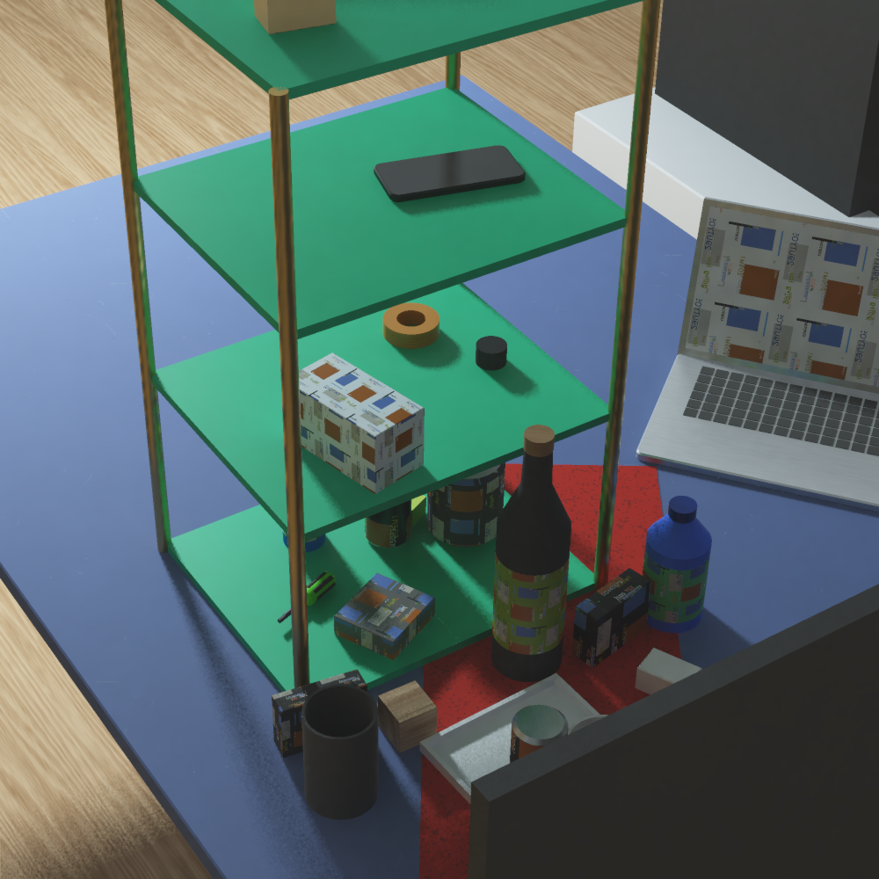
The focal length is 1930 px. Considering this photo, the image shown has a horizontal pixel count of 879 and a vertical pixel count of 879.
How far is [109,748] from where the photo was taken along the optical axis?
294.9 cm

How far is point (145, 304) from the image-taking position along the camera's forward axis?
1.991 metres

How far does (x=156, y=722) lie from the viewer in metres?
1.985

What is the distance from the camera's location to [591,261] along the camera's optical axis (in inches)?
106.38

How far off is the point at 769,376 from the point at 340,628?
0.721m

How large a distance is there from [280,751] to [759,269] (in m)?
0.920

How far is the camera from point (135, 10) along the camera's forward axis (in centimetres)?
500.9

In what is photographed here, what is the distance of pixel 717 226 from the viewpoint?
244.4 cm

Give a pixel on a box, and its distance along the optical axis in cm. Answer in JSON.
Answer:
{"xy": [359, 424], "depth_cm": 186.5}

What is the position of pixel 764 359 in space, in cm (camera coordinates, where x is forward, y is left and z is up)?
(247.2, -41.6, 10.3)

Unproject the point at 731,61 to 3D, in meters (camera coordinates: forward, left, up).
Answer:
(3.765, -0.571, 0.739)

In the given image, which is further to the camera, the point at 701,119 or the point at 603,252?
the point at 701,119

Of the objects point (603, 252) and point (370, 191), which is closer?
point (370, 191)

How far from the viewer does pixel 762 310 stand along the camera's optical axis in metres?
2.456

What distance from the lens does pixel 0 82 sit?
4.682 meters

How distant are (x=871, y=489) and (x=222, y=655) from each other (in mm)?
796

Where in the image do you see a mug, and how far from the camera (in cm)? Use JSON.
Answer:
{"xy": [344, 759], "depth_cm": 183.4}

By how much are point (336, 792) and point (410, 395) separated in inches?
16.74
